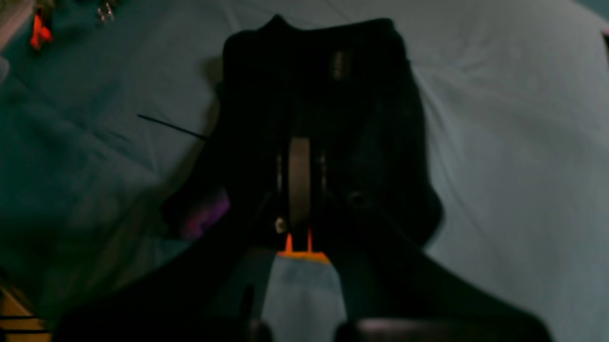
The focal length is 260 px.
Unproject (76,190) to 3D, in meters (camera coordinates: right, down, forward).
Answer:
(-0.242, 0.020, 0.274)

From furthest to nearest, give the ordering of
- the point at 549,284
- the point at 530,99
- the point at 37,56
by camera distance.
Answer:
the point at 37,56
the point at 530,99
the point at 549,284

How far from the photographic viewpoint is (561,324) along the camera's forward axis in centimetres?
18.8

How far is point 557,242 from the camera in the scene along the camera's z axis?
20.6cm

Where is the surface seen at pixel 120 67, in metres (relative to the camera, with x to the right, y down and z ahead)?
(-0.235, -0.133, 0.330)

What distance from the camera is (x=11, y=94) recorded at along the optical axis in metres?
0.334

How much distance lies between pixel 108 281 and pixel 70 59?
30.7 centimetres

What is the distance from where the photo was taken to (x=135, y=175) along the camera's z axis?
0.274m

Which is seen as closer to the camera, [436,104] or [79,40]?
[436,104]

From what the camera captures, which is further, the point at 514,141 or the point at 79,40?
the point at 79,40

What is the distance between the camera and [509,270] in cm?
20.3

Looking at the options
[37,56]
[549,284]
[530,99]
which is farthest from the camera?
[37,56]

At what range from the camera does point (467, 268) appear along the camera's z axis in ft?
0.678

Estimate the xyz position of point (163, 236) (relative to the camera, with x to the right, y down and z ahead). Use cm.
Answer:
(-13.5, 6.3, 24.9)

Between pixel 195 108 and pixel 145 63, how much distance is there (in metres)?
0.106

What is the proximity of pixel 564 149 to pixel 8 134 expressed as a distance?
598mm

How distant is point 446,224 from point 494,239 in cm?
3.8

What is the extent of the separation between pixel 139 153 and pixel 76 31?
0.803 ft

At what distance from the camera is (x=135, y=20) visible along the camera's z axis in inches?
14.09

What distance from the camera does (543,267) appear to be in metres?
0.201

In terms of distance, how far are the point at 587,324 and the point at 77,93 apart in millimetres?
551

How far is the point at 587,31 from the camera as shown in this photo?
0.270m

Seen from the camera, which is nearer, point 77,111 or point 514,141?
point 514,141
